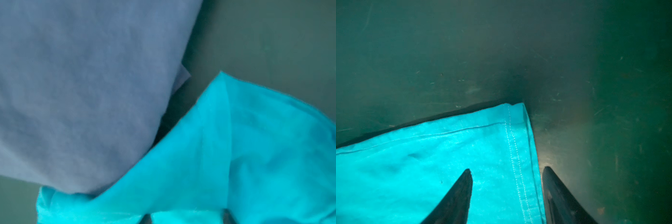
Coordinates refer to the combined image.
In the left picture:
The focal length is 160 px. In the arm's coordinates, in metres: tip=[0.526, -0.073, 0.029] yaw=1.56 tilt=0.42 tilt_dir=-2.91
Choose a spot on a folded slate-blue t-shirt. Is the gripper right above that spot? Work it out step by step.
Folded slate-blue t-shirt: at (70, 64)
Going straight down, the gripper lands at: (188, 193)
Gap right in the image ≈ -0.047 m
Gap up in the image ≈ 0.072 m
Image right, in the arm's axes = (cos(yaw), sin(yaw)) = (cos(1.56), sin(1.56)) = (0.011, 1.000)
Image up, in the arm's axes = (-sin(yaw), cos(yaw)) = (-1.000, 0.011)
Move = gap right × image right + gap up × image up = -0.047 × (0.011, 1.000) + 0.072 × (-1.000, 0.011) = (-0.073, -0.046) m
Target = tip + move = (0.526, -0.073) + (-0.073, -0.046) = (0.453, -0.119) m
Distance to move = √((-0.073)² + (-0.046)²) = 0.086 m
Lined up (within 0.02 m)? 0.086 ≥ 0.02, so no
